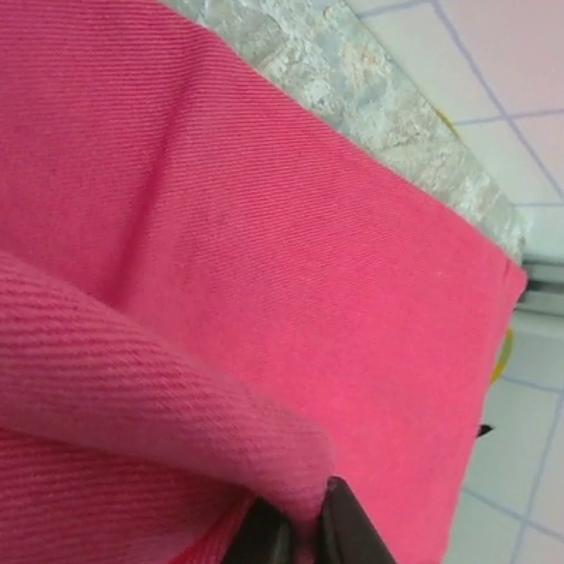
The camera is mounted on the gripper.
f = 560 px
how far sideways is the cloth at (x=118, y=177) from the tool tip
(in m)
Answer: 0.054 metres to the left
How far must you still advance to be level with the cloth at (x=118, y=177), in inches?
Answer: 3.6 inches
